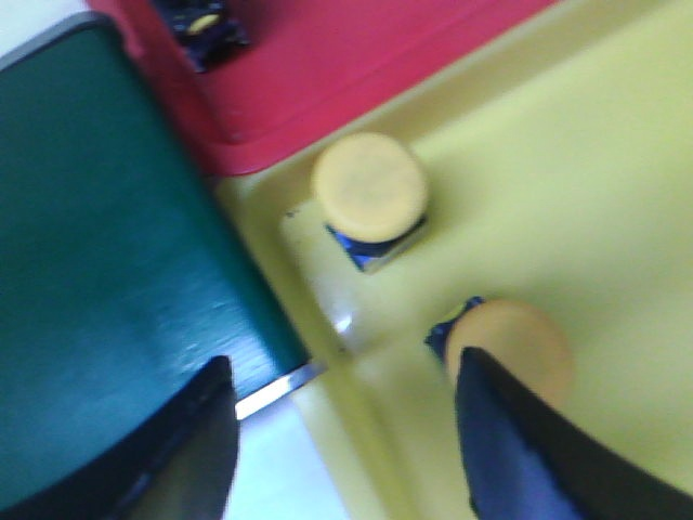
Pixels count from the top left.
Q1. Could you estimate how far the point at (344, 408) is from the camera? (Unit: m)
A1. 0.224m

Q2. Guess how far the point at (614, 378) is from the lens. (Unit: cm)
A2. 23.4cm

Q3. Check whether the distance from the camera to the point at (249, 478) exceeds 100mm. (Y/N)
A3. Y

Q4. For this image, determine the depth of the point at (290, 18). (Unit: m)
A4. 0.277m

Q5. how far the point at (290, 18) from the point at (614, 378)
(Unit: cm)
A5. 23.1cm

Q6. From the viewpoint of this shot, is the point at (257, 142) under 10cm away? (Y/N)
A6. N

